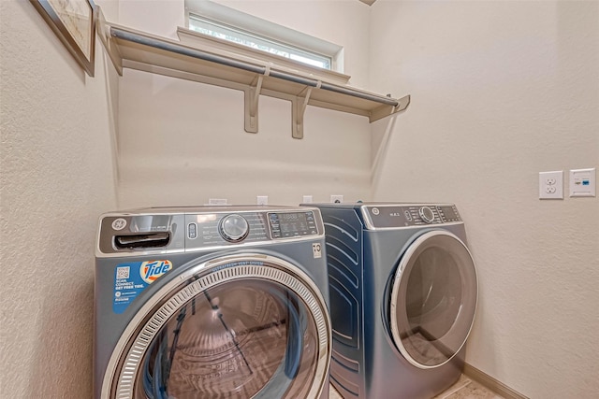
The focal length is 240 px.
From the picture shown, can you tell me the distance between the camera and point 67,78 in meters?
0.69

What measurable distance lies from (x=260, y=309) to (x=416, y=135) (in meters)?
1.43

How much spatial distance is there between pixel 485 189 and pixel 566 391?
2.87 ft

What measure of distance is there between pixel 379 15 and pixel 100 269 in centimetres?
239

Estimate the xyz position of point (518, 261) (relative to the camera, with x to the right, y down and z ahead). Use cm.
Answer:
(101, 28, 111)

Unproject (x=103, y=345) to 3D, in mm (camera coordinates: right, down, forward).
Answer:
(-465, 346, 572)

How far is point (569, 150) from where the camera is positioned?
0.96 meters

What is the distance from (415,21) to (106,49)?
1.79m

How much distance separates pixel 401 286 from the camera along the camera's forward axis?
978 mm

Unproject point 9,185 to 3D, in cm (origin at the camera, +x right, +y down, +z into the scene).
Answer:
(-54, -3, 45)

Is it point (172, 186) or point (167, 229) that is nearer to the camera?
point (167, 229)

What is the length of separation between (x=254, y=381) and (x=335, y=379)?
0.57 m

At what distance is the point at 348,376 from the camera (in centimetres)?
109

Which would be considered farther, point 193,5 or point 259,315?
point 193,5

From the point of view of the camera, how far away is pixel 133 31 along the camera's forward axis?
106 centimetres

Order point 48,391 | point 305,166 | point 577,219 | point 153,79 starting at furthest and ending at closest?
point 305,166
point 153,79
point 577,219
point 48,391

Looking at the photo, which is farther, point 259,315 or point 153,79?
point 153,79

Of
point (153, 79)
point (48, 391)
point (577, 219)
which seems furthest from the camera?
point (153, 79)

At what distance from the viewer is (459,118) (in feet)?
4.43

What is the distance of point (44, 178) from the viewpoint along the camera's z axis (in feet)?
1.85

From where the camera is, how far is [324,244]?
87cm

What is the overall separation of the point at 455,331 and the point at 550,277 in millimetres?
455

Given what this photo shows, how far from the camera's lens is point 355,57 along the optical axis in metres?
1.98
